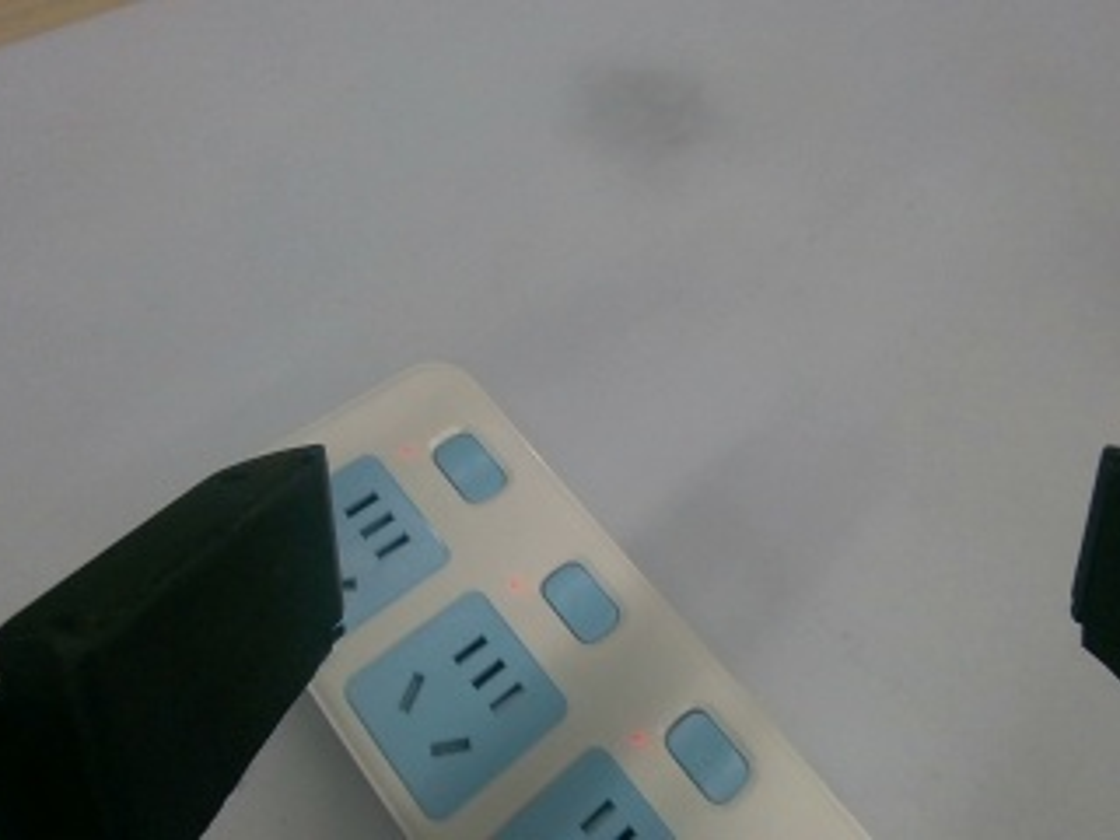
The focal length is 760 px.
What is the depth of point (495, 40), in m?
0.302
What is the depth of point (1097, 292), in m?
0.286
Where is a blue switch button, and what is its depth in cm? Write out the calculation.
Position in the image: (701, 747)
Endpoints: (681, 722), (737, 793)
Apparent size = sqrt((737 - 681)^2 + (793 - 722)^2) = 90 px
Real size ≈ 1.8 cm
Distance = focal length * real size / apparent size = 760 * 1.8 / 90 = 15.2 cm
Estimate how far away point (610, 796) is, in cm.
15.6
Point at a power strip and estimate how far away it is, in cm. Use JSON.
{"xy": [540, 715], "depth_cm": 16.1}
